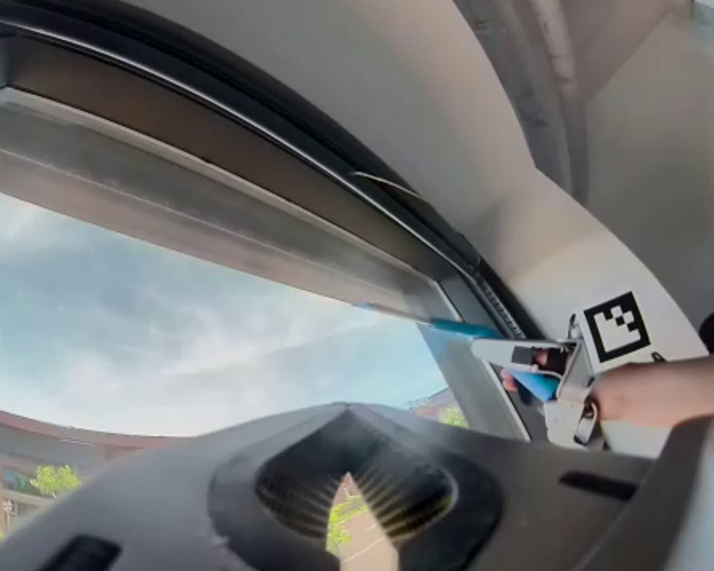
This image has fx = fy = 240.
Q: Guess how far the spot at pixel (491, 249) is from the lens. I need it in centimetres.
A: Depth: 54.9 cm.
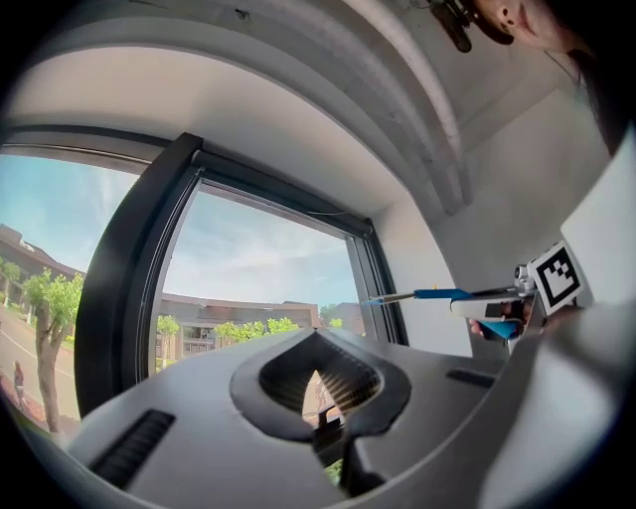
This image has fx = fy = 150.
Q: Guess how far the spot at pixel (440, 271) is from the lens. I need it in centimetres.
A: Depth: 51.2 cm.
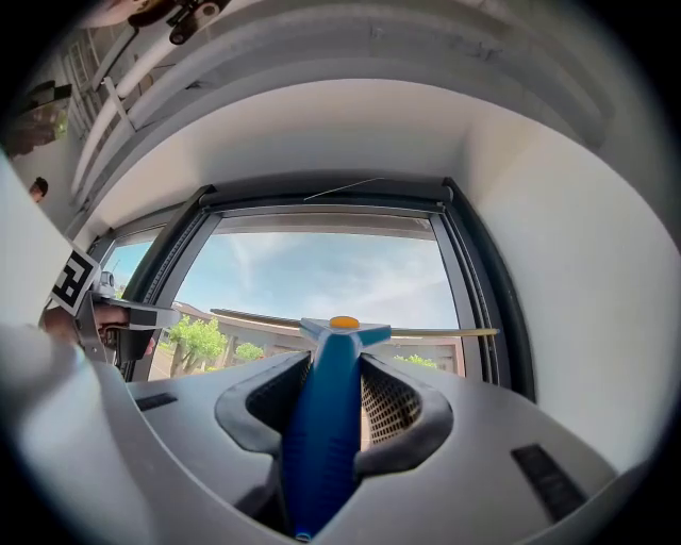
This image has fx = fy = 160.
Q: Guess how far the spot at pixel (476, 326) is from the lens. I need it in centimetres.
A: Depth: 23.7 cm.
